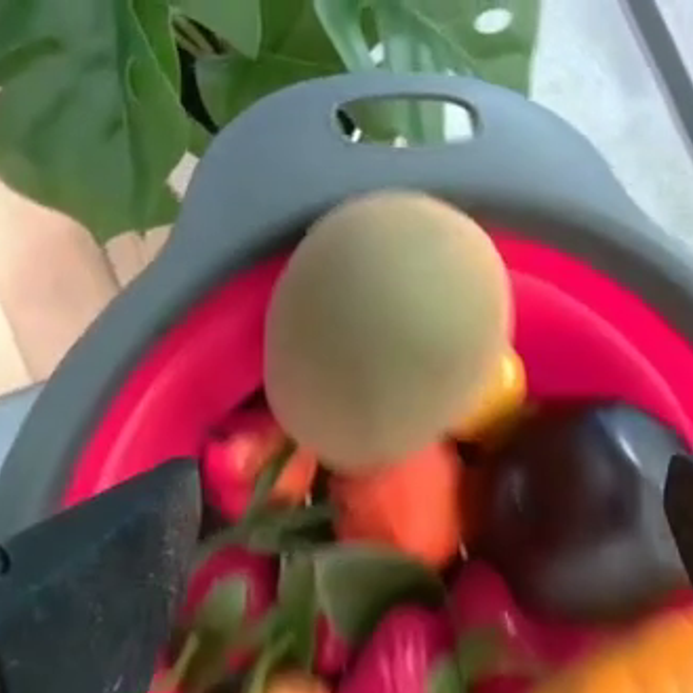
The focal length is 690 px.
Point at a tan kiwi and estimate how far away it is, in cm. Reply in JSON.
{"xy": [386, 338], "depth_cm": 12.9}
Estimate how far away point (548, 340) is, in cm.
19.9
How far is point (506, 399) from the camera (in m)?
0.184
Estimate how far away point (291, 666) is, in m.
0.183
